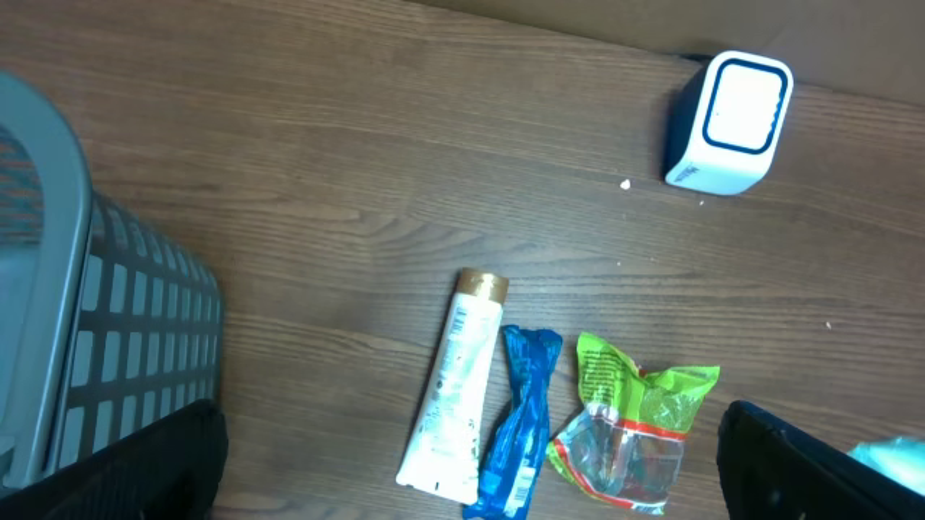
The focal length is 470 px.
Vertically, in the gripper's view, how far is the small packet near column 614, row 452 from the jaws' center line (centimetres)?

Down 26.8 cm

Distance between end-effector fingertips and the grey slatted basket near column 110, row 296 (centimetres)?

23.9 cm

Estimate how far from the lens the small packet near column 614, row 452 is. I need it in centimetres.

42.0 cm

Gripper needs to go left or right to reach the small packet near column 614, row 452?

Right

